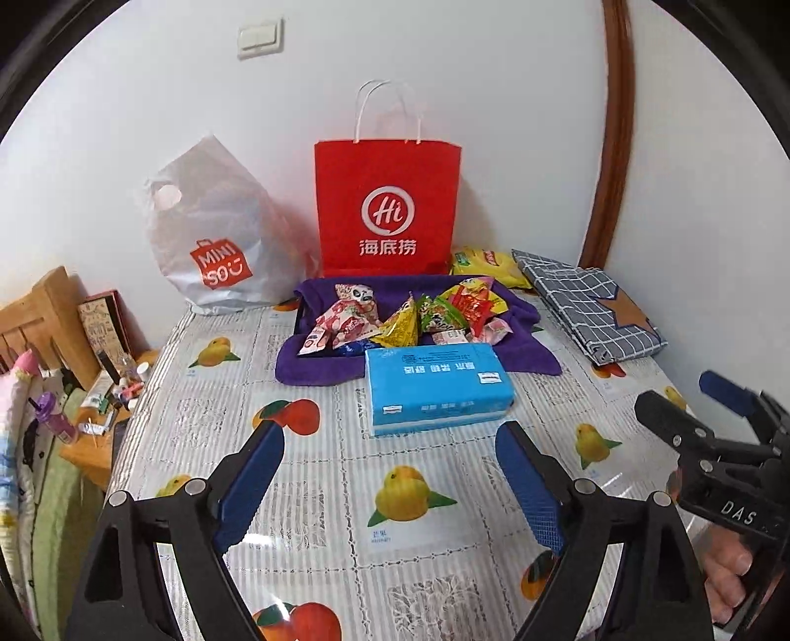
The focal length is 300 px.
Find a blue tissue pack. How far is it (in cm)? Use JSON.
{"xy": [436, 387], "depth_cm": 30.3}
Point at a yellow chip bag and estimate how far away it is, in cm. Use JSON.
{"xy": [488, 264], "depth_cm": 57.5}
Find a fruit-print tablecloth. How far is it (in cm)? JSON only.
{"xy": [345, 493], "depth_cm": 26.7}
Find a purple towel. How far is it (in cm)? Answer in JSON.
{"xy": [523, 339], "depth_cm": 40.7}
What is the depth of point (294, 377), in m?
0.36
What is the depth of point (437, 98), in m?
0.43
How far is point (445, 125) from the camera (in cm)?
47.3
